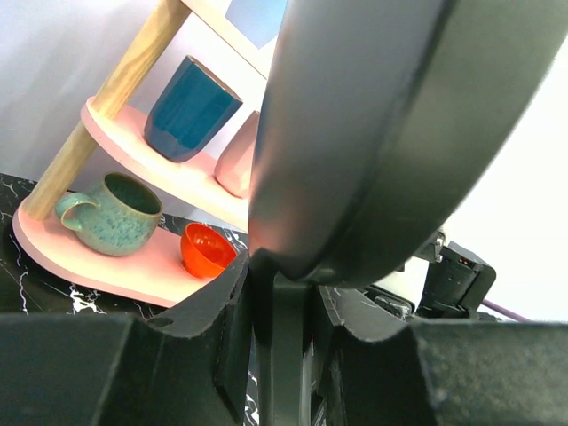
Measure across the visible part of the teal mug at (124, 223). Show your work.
True size ≈ 9.9 cm
Endpoints: (89, 190), (145, 243)
Size in pixels = √((145 - 89)² + (243 - 190)²) = 77 px
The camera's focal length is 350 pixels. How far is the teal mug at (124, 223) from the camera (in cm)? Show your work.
Distance = focal length × true size / size in pixels = 350 × 9.9 / 77 = 45.0 cm
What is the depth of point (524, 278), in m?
0.86
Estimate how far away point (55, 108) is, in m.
0.47
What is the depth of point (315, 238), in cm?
8.0
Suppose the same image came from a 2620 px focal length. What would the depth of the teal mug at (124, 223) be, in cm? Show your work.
Distance = focal length × true size / size in pixels = 2620 × 9.9 / 77 = 336.9 cm
